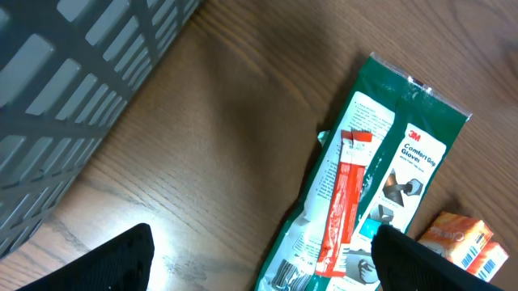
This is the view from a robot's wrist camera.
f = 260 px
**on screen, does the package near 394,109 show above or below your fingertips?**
In the picture, the package near 394,109 is above the fingertips.

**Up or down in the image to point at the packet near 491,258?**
Shift down.

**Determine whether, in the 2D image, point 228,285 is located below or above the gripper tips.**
In the 2D image, point 228,285 is below the gripper tips.

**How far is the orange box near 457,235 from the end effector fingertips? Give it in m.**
About 0.301 m straight-line.

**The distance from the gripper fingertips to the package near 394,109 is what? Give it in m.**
It measures 0.239 m.

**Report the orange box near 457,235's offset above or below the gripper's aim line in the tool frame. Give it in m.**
Shift 0.145 m down.

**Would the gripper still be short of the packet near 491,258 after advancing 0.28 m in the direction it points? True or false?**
false

